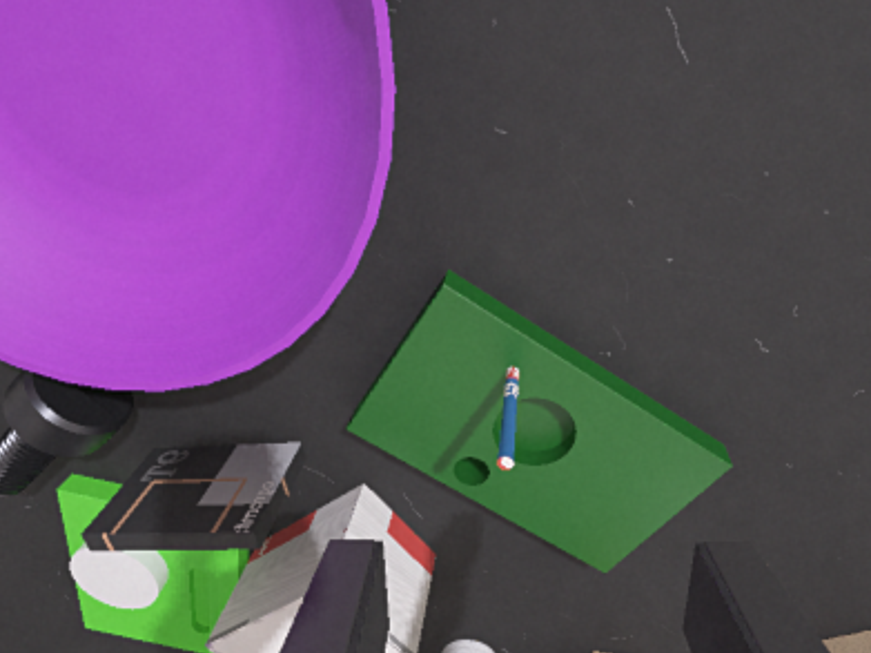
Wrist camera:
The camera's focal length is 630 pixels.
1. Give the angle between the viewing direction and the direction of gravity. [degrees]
28
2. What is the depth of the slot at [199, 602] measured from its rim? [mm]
4
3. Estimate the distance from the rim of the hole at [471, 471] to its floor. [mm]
11
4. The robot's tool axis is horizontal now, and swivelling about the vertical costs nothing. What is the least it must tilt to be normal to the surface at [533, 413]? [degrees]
90
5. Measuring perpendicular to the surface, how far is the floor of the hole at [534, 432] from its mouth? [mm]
9
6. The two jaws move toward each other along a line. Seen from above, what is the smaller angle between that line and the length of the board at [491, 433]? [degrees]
33
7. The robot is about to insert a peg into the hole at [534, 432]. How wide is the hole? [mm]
30
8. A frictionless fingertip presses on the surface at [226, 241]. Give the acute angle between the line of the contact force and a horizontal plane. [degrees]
60
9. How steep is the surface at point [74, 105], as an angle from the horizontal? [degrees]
0
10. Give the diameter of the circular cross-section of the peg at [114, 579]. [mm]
40
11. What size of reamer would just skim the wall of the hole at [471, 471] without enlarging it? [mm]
14
